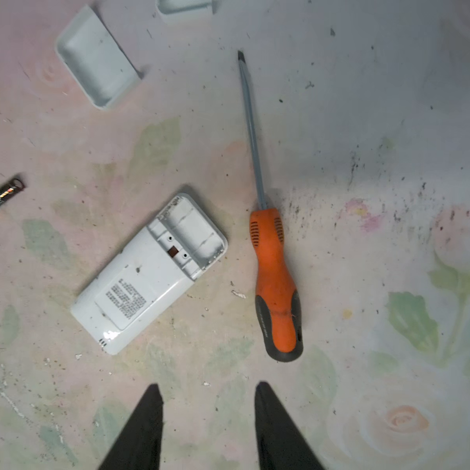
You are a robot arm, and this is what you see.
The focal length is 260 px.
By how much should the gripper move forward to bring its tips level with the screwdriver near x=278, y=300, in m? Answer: The screwdriver near x=278, y=300 is 0.081 m ahead.
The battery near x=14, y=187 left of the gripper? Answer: yes
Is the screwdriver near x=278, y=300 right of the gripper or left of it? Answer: The screwdriver near x=278, y=300? right.
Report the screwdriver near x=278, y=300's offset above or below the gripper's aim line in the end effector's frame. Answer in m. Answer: The gripper should go 0.023 m down.
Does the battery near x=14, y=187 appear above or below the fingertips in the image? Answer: In the image, the battery near x=14, y=187 is above the fingertips.
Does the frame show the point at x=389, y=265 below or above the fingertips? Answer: In the frame, the point at x=389, y=265 is above the fingertips.
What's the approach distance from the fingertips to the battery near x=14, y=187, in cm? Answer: Looks like 14.5 cm.
